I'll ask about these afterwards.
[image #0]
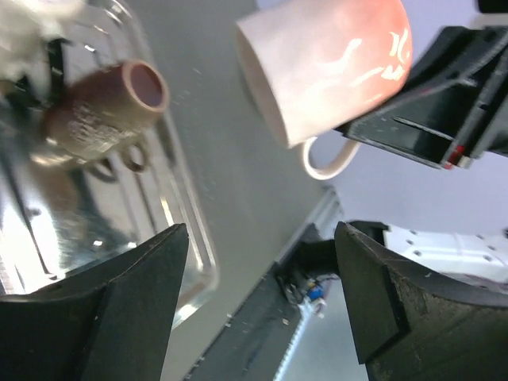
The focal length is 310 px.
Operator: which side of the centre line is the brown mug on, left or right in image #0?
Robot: left
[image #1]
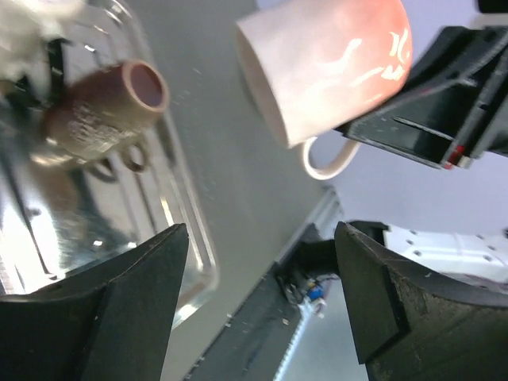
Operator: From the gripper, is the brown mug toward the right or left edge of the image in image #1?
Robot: left
